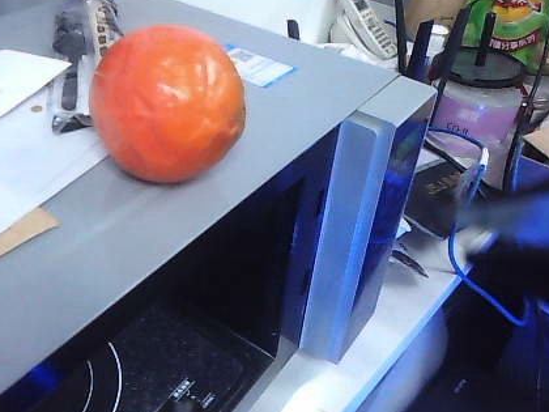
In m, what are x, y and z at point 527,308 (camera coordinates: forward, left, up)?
(0.770, -0.314, -0.126)

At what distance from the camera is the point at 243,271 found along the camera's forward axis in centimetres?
46.6

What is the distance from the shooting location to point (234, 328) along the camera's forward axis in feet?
1.681

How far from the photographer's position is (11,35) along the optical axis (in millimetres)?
424

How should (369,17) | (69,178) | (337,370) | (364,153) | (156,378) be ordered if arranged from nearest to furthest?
(69,178)
(364,153)
(156,378)
(337,370)
(369,17)

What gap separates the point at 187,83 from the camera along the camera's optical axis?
0.261 metres

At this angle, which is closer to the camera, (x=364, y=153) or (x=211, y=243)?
(x=211, y=243)

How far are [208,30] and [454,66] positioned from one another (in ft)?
1.793

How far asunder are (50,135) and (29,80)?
60 millimetres

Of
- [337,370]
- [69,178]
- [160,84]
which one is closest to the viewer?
[160,84]

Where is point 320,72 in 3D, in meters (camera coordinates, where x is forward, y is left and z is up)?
(0.431, -0.034, 0.098)

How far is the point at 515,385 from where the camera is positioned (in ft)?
2.816

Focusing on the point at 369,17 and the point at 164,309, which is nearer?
the point at 164,309

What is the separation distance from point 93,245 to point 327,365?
0.336 m

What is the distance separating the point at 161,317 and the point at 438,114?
0.551 metres

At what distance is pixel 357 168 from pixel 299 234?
68 millimetres

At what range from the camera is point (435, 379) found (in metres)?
0.852

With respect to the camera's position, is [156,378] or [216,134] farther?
[156,378]

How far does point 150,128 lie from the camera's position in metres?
0.263

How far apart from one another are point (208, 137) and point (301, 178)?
0.129 meters

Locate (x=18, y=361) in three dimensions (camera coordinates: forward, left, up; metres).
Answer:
(0.214, 0.093, -0.056)

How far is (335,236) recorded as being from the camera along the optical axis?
455mm

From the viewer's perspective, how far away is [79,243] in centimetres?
26.4
